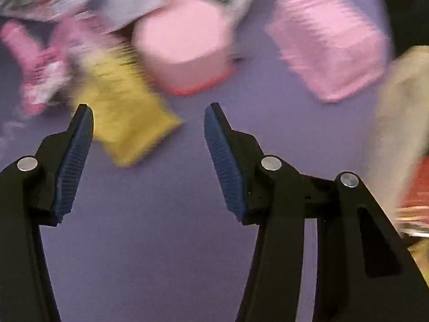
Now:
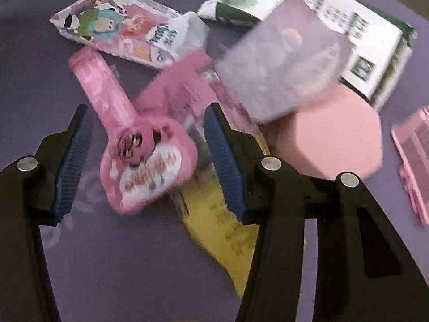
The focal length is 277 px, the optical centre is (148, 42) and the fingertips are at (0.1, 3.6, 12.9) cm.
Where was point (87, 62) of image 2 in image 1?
[10, 29]
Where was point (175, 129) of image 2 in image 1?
[59, 53]
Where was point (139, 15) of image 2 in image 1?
out of view
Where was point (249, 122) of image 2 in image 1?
[117, 36]
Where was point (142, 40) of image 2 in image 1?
[48, 5]
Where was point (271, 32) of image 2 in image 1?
out of view
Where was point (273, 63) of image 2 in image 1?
out of view
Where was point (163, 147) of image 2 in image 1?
[52, 66]
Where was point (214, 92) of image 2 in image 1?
[87, 23]
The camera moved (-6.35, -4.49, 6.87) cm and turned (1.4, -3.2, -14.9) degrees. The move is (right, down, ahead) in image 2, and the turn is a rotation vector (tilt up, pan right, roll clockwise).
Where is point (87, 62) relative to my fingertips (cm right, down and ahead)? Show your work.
Match in image 1: (10, 29)
Lens distortion: large, but it mostly cancels out here
Corrected for the turn = (10, 29) rotated by (-1.4, 3.2, 14.9) degrees = (36, 4)
Shift in y = 4 - 62 = -58 px
Pixels from centre = 4 - 42 = -38 px
Depth = (focal length · move down - pixels from centre · move ahead) / shift = (277 · (-4.49) - (-38) · 6.87) / (-58) = (-1243.73 - (-261.06)) / (-58) = -982.67 / (-58) = 16.9 cm
Right of the camera = (x - centre x) · depth / focal length = (87 - 148) · 16.9 / 277 = -3.7 cm
Down from the camera = (y - centre y) · depth / focal length = (62 - 42) · 16.9 / 277 = 1.2 cm
From the fingertips = (right, down, depth) - fingertips = (-3.7, 1.2, 16.9) - (0.1, 3.6, 12.9) = (-3.8, -2.4, 4.0) cm
Between the fingers? no
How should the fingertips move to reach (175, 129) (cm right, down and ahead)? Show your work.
Match in image 1: (59, 53)
Lens distortion: small
Corrected for the turn = (59, 53) rotated by (-1.4, 3.2, 14.9) degrees = (75, 39)
Shift in x = 75 - 175 = -100 px
Pixels from centre = 75 - 148 = -73 px
Depth = (focal length · move right - pixels from centre · move ahead) / shift = (277 · (-6.35) - (-73) · 6.87) / (-100) = (-1758.95 - (-501.51)) / (-100) = -1257.44 / (-100) = 12.6 cm
Right of the camera ≈ 1.3 cm
Down from the camera ≈ 4.1 cm
From the fingertips = (right, down, depth) - fingertips = (1.3, 4.1, 12.6) - (0.1, 3.6, 12.9) = (1.2, 0.5, -0.3) cm
Between the fingers? yes
